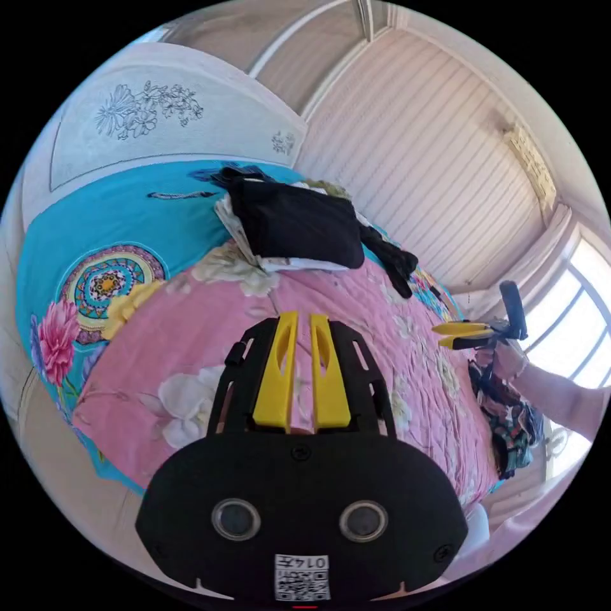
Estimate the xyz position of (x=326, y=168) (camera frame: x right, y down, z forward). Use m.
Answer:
(0.171, -1.327, 1.351)

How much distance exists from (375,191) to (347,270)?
1.446 meters

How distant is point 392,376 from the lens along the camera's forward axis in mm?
318

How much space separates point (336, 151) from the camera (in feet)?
3.988

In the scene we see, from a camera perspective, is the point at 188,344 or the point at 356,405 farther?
the point at 188,344

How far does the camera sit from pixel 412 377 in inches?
14.35

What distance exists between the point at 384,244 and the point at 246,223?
75.3 cm

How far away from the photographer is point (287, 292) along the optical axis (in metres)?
0.311

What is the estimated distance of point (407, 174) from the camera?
1191 mm

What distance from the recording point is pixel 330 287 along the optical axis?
39.6 cm

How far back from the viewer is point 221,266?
0.270 metres

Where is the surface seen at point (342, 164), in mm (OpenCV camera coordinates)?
(313, -1342, 1291)

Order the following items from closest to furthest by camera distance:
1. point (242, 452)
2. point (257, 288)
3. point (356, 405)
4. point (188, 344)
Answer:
point (242, 452) → point (356, 405) → point (188, 344) → point (257, 288)

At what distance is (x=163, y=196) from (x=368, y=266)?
0.687 meters

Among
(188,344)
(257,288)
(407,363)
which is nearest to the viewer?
(188,344)

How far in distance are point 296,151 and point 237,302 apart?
5.820 feet

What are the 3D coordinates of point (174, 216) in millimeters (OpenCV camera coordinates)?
(-291, -208, 294)

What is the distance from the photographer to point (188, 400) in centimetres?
13.8

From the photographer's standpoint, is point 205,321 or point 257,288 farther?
point 257,288

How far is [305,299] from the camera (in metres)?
0.326

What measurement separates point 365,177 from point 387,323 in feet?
5.163

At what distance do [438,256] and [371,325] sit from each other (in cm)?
188.6

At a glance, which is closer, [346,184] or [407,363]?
[407,363]
